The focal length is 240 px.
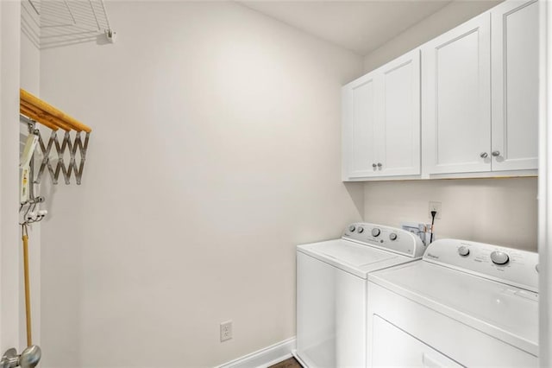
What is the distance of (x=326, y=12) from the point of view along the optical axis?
1728mm

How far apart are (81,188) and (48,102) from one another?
0.44 m

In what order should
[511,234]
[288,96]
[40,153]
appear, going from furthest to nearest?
1. [288,96]
2. [511,234]
3. [40,153]

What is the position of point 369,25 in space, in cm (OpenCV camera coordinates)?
(73, -123, 186)

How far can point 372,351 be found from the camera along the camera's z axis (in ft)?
4.09

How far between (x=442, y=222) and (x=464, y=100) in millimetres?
845

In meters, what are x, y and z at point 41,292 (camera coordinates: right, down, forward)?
(-1.14, 0.53, 1.17)

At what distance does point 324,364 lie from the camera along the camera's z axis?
1572mm

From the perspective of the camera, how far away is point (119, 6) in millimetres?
1298

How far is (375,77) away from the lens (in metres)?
1.81

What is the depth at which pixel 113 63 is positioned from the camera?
1.29 m

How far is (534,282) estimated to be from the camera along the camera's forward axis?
108cm

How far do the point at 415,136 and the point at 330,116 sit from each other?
0.73 m

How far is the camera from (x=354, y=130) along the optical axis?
201 centimetres

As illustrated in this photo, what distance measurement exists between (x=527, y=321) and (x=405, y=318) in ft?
1.33

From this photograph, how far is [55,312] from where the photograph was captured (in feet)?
3.89

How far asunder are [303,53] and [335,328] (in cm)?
201

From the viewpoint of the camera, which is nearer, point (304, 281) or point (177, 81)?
point (177, 81)

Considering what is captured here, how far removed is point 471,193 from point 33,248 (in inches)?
96.8

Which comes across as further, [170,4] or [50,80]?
[170,4]

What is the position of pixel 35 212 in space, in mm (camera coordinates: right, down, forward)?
(-1012, 122, 1007)

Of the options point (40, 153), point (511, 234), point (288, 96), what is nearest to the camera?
point (40, 153)

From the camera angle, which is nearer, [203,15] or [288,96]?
[203,15]
